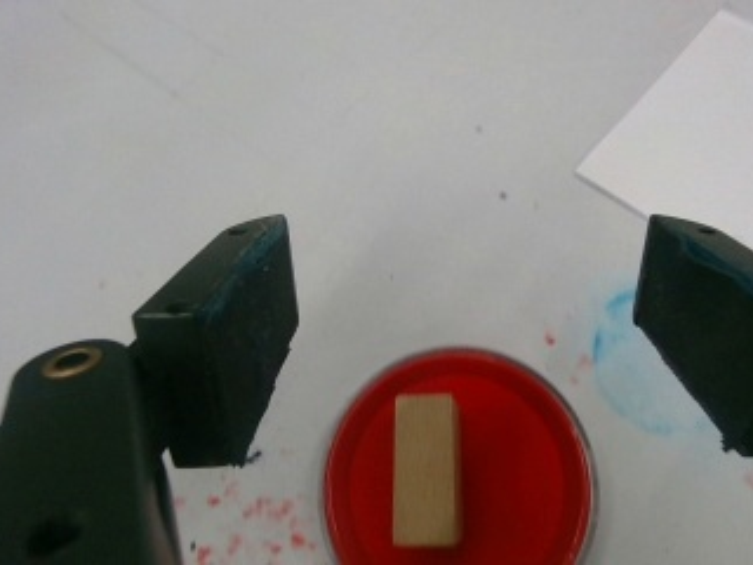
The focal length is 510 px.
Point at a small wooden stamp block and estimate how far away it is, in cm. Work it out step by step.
Position in the image: (427, 467)
Endpoints: (394, 470), (460, 470)
Span in pixels = 460 - 394 = 66 px
Physical span: about 1.6 cm
Distance from the camera = focal length * physical span / span in pixels = 510 * 1.6 / 66 = 12.4 cm
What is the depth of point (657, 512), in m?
0.149
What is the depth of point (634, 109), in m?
0.206
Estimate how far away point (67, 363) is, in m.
0.071
